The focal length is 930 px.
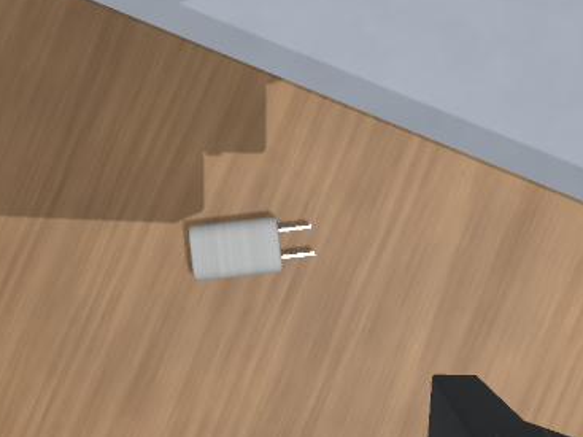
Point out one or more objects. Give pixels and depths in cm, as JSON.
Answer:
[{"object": "charger", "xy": [239, 248], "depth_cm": 44.0}]

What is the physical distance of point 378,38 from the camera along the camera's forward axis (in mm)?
1117

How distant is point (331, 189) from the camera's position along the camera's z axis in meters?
0.460

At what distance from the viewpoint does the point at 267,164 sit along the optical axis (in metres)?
0.459

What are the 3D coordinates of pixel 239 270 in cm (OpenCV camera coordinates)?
(-2.5, 2.5, 44.1)

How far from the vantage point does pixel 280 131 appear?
459 mm

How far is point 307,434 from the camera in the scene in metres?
0.463

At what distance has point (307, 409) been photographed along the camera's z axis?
1.518 ft

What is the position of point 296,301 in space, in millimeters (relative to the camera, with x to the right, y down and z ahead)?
(2, 40, 461)

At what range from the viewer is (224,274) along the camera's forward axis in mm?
442

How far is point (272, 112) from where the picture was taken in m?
0.459
